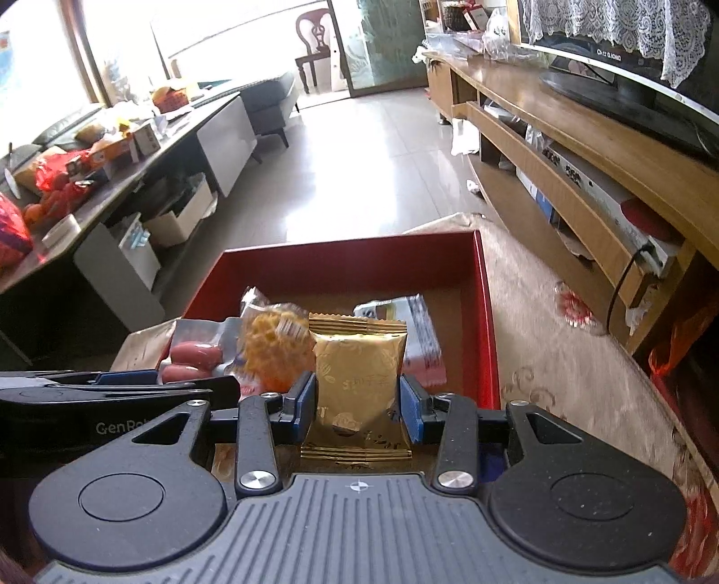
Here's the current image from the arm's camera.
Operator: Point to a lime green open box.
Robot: There isn't a lime green open box in this view.
Operator: Estimate depth: the point at (399, 101). [inches] Reply in plain English.
Robot: About 72.8 in from the camera.
Operator: Give the depth of the yellow snack bag seen at (274, 346) relative to the camera. [inches] Reply in plain English.
Robot: About 10.1 in from the camera.
